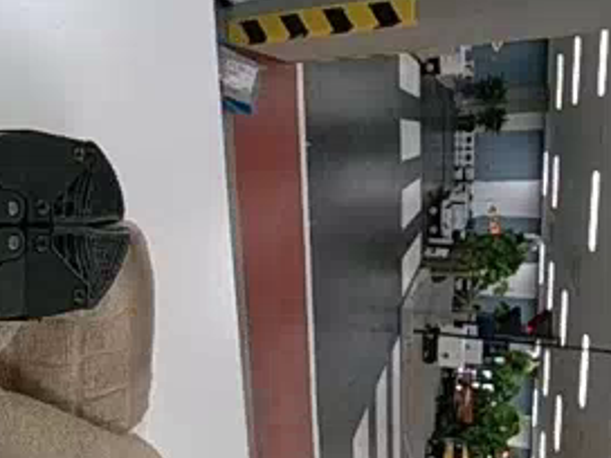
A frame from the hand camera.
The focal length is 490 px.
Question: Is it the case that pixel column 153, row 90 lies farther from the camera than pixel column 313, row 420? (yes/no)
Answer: no

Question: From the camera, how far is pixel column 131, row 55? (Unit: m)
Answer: roughly 0.38 m

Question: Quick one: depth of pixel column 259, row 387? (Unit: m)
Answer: roughly 2.63 m

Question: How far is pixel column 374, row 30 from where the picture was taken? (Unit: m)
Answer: roughly 2.03 m

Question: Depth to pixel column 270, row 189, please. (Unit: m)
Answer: roughly 2.65 m

